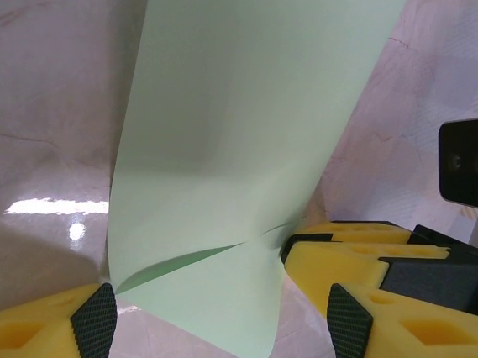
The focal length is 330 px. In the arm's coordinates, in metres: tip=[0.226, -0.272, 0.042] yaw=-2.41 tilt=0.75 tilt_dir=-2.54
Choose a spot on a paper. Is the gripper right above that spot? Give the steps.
Paper: at (254, 61)
Where the gripper would land: (167, 253)
Offset right in the image ≈ 0.036 m
Offset up in the image ≈ 0.056 m
Image right, in the arm's axes = (cos(yaw), sin(yaw)) = (cos(-2.41), sin(-2.41)) = (-0.744, -0.668)
Image up, in the arm's axes = (-sin(yaw), cos(yaw)) = (0.668, -0.744)
Move = offset right × image right + offset up × image up = 0.036 × (-0.744, -0.668) + 0.056 × (0.668, -0.744) = (0.011, -0.066) m
Target = tip + move = (0.226, -0.272) + (0.011, -0.066) = (0.237, -0.338) m
Distance to move = √(0.011² + (-0.066)²) = 0.067 m
Lined up (within 0.02 m)? 0.067 ≥ 0.02, so no
